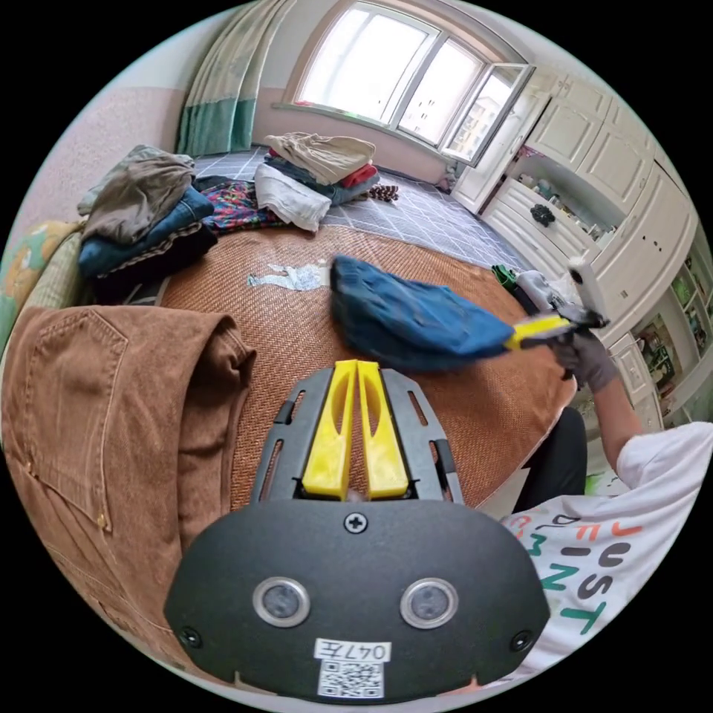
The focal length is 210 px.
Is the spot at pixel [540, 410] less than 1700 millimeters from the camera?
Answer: Yes
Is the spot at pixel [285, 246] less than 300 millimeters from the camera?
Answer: No
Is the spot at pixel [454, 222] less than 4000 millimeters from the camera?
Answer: Yes
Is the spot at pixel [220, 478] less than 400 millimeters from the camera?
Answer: Yes
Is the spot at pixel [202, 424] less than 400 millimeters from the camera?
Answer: Yes
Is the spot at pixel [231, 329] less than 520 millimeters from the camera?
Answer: Yes
